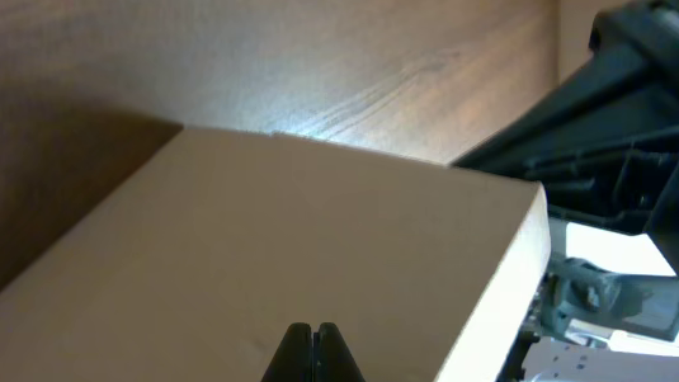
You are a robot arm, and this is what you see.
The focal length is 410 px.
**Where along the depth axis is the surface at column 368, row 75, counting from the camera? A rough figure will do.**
0.41 m

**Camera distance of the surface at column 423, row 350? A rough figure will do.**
0.11 m

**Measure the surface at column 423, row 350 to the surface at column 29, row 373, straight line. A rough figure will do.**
0.16 m

